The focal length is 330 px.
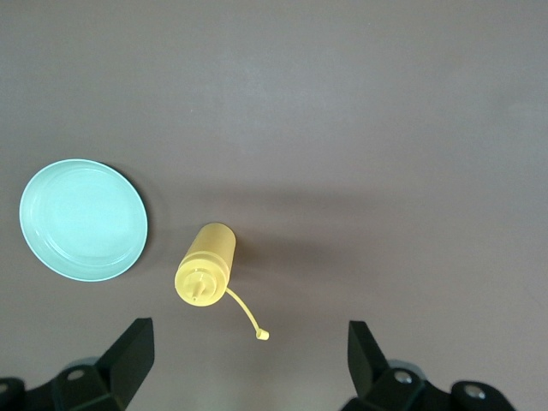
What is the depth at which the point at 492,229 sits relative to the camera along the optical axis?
0.555 metres

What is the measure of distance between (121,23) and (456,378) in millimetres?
831

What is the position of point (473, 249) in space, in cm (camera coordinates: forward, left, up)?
(56.3, -33.9, -7.3)

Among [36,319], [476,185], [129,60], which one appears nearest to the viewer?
[129,60]

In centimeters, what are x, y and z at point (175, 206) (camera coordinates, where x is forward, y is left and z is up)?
(54.0, 16.5, 0.0)

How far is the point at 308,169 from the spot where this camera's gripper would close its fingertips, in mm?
390

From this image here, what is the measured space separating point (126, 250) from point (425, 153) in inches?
20.09

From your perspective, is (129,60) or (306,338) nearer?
(129,60)

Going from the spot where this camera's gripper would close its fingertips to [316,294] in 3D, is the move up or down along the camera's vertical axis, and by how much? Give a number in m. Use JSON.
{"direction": "down", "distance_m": 0.092}

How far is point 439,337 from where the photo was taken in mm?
598

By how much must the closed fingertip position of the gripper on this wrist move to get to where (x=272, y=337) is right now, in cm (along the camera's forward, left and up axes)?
(42.9, -0.5, -17.5)

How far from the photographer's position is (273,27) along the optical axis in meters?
0.486

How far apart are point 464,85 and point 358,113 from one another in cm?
16.8

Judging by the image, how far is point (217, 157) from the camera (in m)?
0.525

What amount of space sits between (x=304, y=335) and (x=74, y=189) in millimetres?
458

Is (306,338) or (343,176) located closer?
(343,176)

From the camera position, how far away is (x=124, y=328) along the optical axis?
586 millimetres

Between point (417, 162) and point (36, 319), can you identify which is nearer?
point (417, 162)

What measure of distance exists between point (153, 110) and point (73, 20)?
167mm

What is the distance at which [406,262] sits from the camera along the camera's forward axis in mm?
566

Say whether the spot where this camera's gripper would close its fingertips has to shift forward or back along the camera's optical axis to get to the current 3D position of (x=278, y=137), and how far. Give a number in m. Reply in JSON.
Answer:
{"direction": "forward", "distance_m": 0.355}

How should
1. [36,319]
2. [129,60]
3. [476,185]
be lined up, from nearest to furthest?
[129,60]
[476,185]
[36,319]

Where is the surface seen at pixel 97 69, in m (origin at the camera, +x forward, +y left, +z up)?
(0.496, 0.270, 0.207)

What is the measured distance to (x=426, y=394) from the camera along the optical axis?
10.0 centimetres

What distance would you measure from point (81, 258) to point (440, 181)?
606 mm

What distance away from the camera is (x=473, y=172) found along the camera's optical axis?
21.05 inches

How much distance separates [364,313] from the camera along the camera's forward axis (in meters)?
0.585
